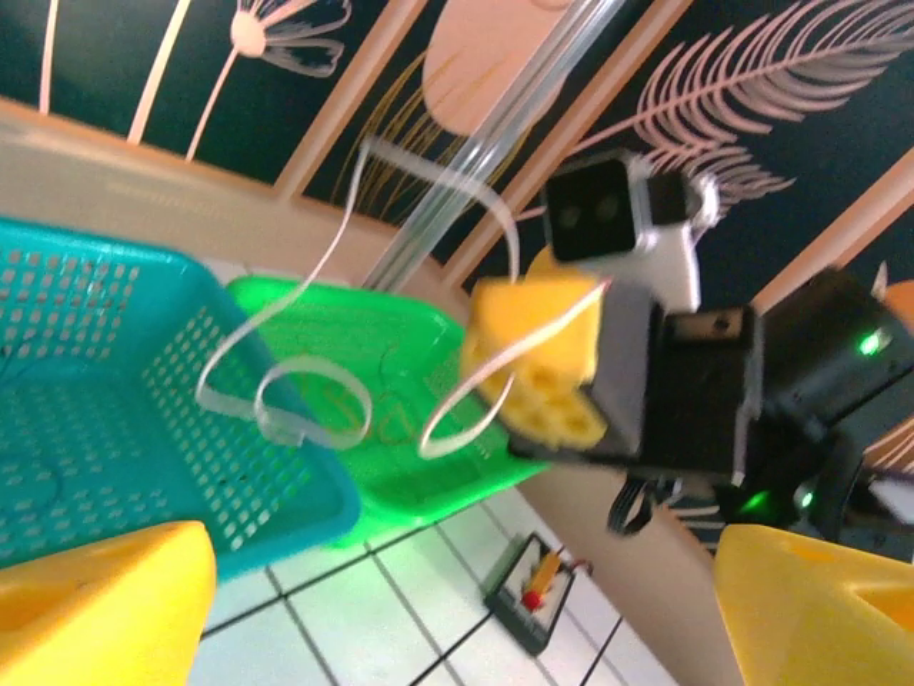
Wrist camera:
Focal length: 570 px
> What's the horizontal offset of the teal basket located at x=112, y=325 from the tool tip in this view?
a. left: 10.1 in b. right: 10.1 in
a
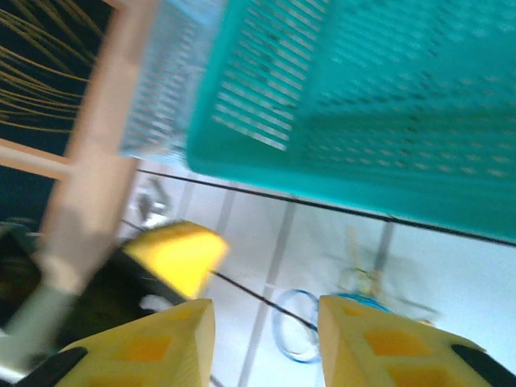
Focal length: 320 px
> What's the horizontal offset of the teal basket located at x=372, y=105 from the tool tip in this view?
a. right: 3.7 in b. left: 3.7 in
a
